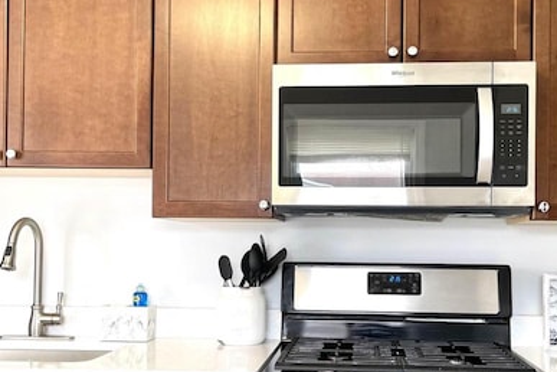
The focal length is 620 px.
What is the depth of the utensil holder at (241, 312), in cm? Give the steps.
Opposite edges: (241, 287), (241, 346)
Real span ≈ 20.0 cm
Span in pixels = 346 - 287 = 59 px
Distance from the camera = focal length × real span / span in pixels = 620 × 20.0 / 59 = 210.2 cm
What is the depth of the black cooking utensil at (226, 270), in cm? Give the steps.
Opposite edges: (222, 254), (229, 286)
Real span ≈ 11.2 cm
Span in pixels = √((229 - 222)² + (286 - 254)²) = 33 px
Distance from the camera = focal length × real span / span in pixels = 620 × 11.2 / 33 = 210.4 cm
